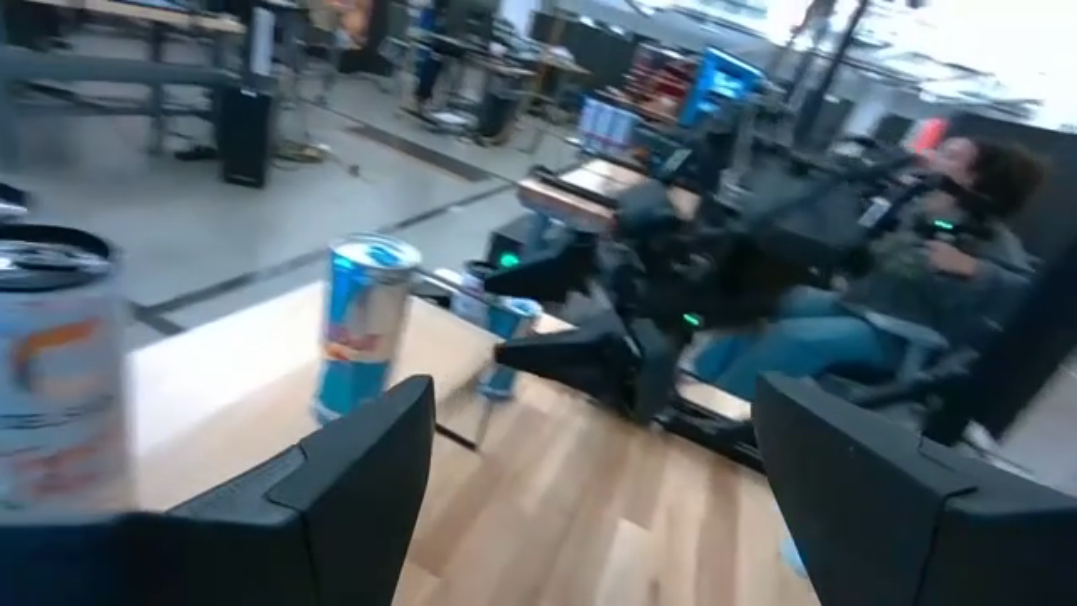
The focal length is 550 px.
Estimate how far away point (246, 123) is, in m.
3.12
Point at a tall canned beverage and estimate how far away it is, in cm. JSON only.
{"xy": [376, 261], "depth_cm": 33.7}
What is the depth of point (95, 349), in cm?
21.0
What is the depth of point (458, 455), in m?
0.62
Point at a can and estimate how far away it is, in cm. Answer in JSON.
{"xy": [514, 317], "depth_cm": 66.4}
